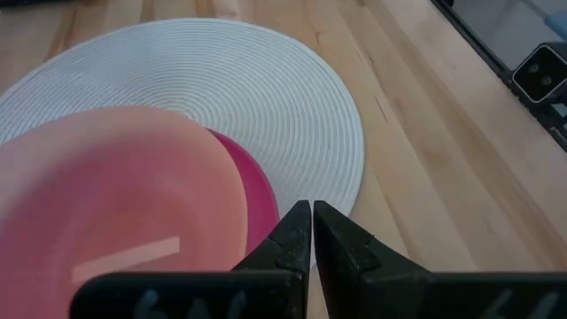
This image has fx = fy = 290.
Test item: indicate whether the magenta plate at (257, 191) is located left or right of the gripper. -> left
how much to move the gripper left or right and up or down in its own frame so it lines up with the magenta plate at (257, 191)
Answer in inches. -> 1.3 to the left / 1.7 down
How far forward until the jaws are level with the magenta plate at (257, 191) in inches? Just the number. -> 4.3
